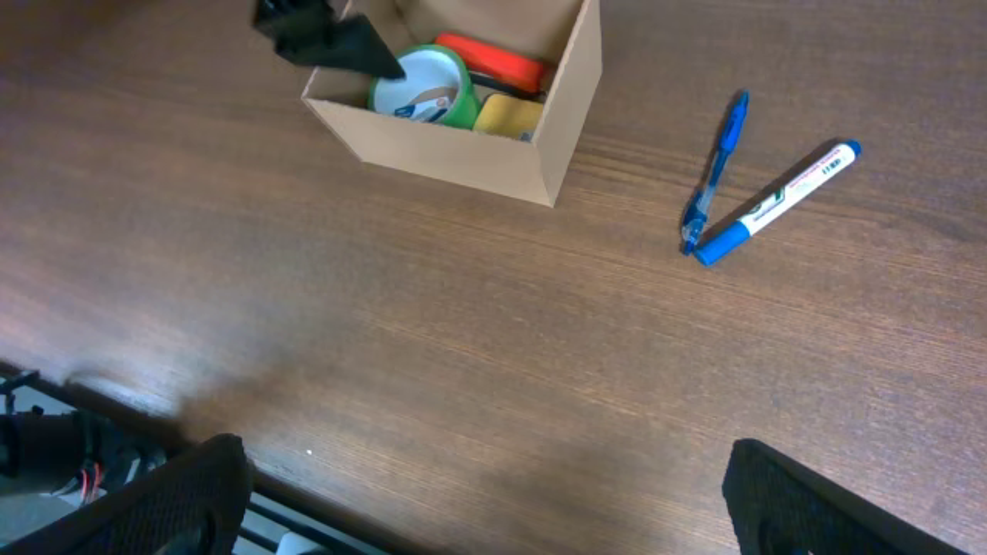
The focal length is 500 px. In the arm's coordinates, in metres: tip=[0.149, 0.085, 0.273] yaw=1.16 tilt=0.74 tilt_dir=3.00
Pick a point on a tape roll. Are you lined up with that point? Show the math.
Tape roll: pixel (434, 67)
Going straight down, the gripper lands at: (581, 432)
Error right in the image ≈ -0.113 m
Error up in the image ≈ 0.305 m
Image right, in the arm's axes = (cos(yaw), sin(yaw)) = (cos(1.16), sin(1.16)) = (0.399, 0.917)
Image up, in the arm's axes = (-sin(yaw), cos(yaw)) = (-0.917, 0.399)
Move = error right · image right + error up · image up = -0.113 · (0.399, 0.917) + 0.305 · (-0.917, 0.399) = (-0.325, 0.018) m
Goal = tip + move = (0.149, 0.085) + (-0.325, 0.018) = (-0.176, 0.103) m
Distance to move = √((-0.325)² + 0.018²) = 0.325 m
Lined up (within 0.02 m)? 0.325 ≥ 0.02, so no
